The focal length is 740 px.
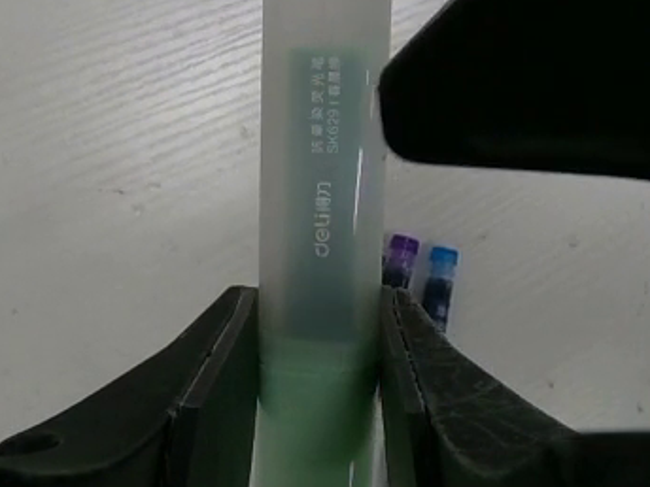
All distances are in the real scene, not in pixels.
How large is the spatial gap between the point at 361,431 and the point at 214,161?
124 millimetres

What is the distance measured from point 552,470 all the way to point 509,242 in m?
0.229

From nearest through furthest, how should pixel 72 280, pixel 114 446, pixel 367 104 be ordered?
pixel 114 446 → pixel 367 104 → pixel 72 280

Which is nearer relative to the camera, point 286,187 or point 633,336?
point 286,187

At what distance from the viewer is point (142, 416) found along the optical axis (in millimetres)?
84

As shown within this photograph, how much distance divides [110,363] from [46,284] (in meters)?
0.031

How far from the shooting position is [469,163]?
90 mm

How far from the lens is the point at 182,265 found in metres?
0.233

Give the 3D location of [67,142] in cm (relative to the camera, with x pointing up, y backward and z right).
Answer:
(3.1, -23.0, -8.0)

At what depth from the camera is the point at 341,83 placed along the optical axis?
0.131 metres

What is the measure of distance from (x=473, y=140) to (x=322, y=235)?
51mm

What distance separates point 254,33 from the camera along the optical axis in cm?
24.6

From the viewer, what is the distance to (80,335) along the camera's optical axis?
225 mm

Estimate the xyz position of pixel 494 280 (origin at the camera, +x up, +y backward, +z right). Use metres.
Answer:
(-0.013, -0.255, 0.059)

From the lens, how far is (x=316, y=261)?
0.135 meters

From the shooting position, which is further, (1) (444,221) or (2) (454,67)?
(1) (444,221)

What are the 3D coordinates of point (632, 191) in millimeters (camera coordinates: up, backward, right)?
(19, -270, 114)

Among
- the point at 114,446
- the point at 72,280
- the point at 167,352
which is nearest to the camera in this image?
the point at 114,446

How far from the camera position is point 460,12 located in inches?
3.20

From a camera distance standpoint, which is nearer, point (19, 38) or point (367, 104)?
point (367, 104)

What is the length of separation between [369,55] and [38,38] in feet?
0.467

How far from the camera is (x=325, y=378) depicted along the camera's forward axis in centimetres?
13.7

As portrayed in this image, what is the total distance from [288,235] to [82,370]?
11.8 cm
